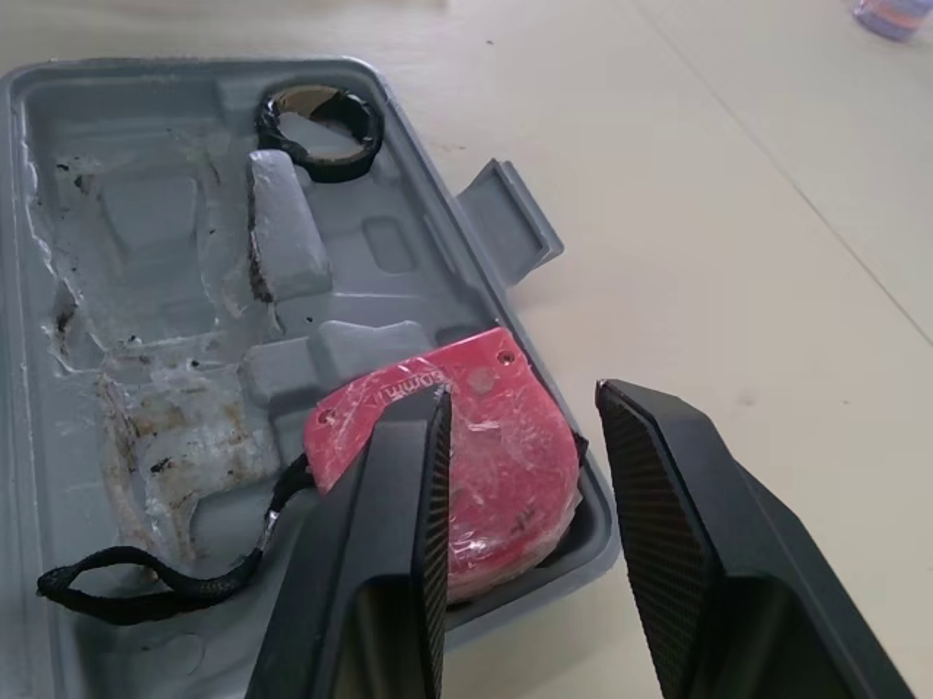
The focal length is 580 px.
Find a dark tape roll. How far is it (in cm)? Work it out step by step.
Position in the image: (318, 102)
Edges: (263, 102), (374, 157)
Apparent size = sqrt((374 - 263)**2 + (157 - 102)**2) = 124 px
Real size ~ 4.2 cm
Depth = focal length * real size / apparent size = 580 * 4.2 / 124 = 19.6 cm
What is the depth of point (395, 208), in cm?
20.6
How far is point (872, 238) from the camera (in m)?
0.28
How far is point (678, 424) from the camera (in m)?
0.08
